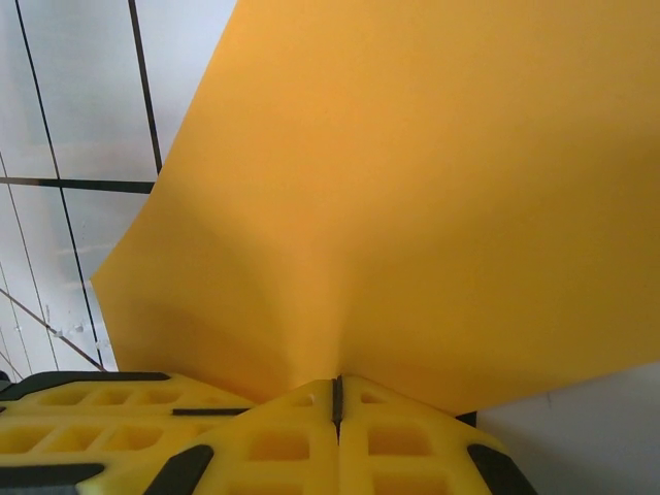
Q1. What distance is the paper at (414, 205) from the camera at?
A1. Somewhere near 7.0 cm.

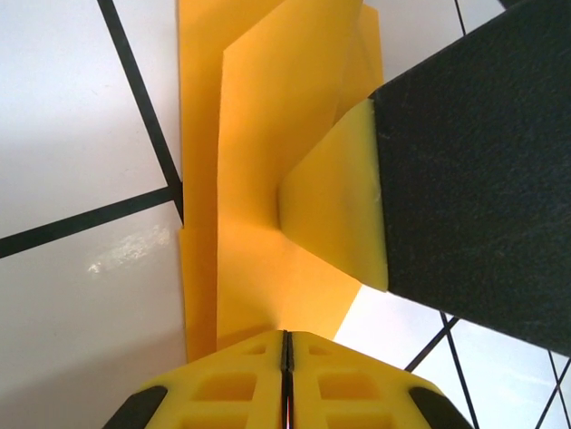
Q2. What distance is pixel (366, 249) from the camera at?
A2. Somewhere near 6.7 cm.

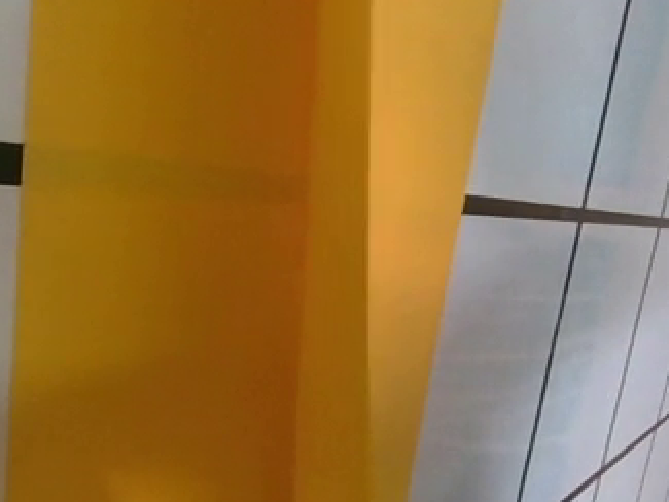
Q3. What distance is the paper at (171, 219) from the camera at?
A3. Somewhere near 9.6 cm.

